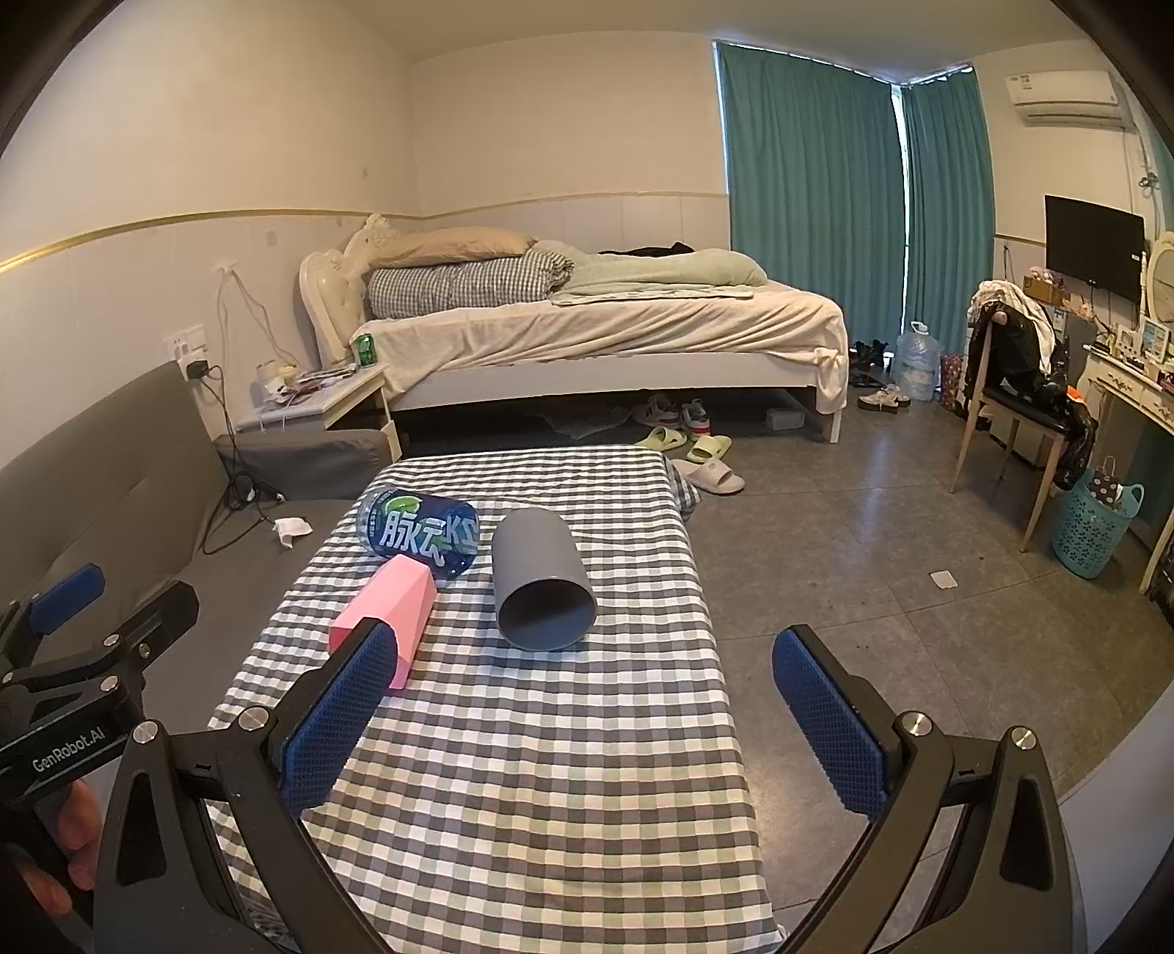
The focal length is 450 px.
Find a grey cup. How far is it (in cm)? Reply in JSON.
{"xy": [544, 597], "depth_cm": 34.1}
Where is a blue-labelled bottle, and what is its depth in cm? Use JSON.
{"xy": [438, 531], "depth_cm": 36.7}
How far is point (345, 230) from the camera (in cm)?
171.8
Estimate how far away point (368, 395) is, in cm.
150.3
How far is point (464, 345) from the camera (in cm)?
160.4
